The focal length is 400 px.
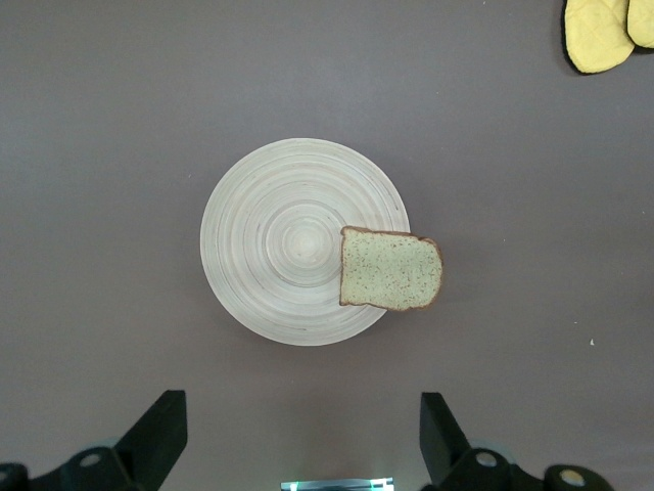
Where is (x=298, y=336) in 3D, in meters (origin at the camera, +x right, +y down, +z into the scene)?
(-0.047, 0.128, 0.590)

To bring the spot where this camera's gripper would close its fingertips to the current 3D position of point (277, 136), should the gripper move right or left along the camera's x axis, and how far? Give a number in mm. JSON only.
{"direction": "left", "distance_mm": 65}

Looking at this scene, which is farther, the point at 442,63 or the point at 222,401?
the point at 222,401

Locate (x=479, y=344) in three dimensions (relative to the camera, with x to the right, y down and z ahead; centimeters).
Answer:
(23.6, 14.9, 62.3)

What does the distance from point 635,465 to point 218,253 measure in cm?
76.8

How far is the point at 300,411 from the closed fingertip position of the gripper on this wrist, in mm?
528

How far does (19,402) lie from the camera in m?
0.65

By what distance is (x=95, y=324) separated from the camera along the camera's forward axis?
0.62 metres

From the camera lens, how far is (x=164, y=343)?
62.8 cm

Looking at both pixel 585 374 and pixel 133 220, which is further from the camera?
pixel 585 374

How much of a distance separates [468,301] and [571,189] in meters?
0.22

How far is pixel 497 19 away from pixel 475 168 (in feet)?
0.65

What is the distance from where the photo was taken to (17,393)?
64.7cm

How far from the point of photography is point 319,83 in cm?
54.9

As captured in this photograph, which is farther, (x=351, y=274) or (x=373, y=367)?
(x=373, y=367)

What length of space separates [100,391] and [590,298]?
79.5 cm

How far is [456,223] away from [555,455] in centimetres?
43.7

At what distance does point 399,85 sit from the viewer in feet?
1.80

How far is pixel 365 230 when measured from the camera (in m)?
0.56

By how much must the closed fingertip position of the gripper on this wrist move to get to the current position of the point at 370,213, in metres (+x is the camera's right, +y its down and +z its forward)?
(0.067, -0.114, 0.397)

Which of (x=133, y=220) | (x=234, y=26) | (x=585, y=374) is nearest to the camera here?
(x=234, y=26)

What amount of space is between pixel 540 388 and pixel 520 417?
6.0 cm

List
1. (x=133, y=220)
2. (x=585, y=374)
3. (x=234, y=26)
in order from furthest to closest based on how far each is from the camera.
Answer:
(x=585, y=374) → (x=133, y=220) → (x=234, y=26)

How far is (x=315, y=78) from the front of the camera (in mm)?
548

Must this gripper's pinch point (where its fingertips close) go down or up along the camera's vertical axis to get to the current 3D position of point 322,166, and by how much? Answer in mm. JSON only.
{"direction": "up", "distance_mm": 177}

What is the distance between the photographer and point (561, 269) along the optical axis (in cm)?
59.7

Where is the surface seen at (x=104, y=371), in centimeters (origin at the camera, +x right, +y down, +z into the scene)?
(-36.7, 19.8, 63.8)
